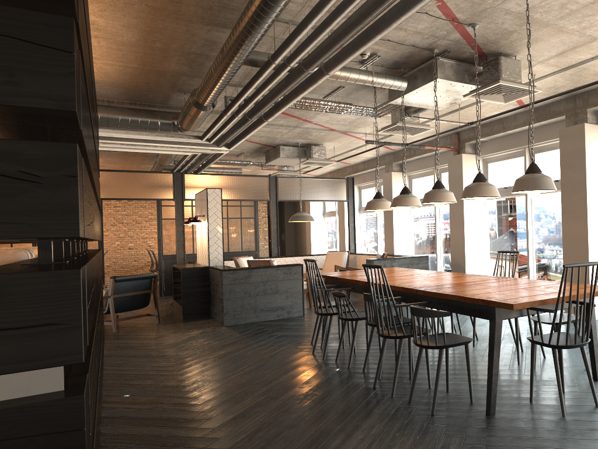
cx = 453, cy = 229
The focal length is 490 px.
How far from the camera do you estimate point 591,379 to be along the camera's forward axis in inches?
136

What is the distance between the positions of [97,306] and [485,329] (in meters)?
4.09

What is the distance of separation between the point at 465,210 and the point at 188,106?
473 cm

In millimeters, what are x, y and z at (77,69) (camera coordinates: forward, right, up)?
(1598, -1237, 526)

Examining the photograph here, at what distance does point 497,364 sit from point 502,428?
427 millimetres

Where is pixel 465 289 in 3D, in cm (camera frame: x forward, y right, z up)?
(403, 11, -49)

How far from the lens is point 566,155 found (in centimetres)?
684

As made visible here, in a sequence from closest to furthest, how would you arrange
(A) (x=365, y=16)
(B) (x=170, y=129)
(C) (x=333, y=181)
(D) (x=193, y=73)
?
(A) (x=365, y=16)
(D) (x=193, y=73)
(B) (x=170, y=129)
(C) (x=333, y=181)

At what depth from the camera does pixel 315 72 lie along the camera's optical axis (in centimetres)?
445

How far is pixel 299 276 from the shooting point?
25.2 feet

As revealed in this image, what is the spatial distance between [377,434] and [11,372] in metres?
2.06

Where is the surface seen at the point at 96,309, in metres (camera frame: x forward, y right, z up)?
(3.38, -2.48, -0.56)

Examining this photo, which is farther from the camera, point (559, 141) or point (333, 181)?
point (333, 181)

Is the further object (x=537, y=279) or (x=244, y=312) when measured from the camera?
(x=537, y=279)

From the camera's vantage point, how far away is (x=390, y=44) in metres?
4.72

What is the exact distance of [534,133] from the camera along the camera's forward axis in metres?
7.85

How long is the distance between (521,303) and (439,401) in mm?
1073

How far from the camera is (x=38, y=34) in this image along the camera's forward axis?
4.75ft

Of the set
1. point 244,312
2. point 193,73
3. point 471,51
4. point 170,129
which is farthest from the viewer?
point 244,312

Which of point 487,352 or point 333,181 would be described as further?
point 333,181

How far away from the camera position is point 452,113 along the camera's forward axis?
7585 millimetres

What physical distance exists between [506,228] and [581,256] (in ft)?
7.38

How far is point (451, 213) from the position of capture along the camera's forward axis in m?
9.16
